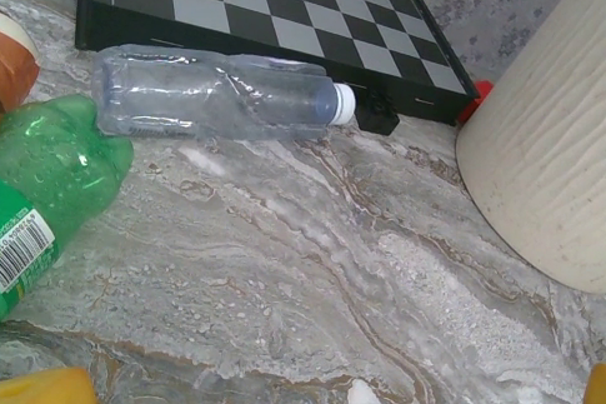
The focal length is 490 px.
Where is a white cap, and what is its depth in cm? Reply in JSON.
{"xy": [346, 103], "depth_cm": 37.3}
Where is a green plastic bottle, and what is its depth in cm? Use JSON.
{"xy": [8, 202], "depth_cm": 18.9}
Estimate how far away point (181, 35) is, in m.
0.34
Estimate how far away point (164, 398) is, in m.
0.23
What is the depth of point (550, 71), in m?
0.37
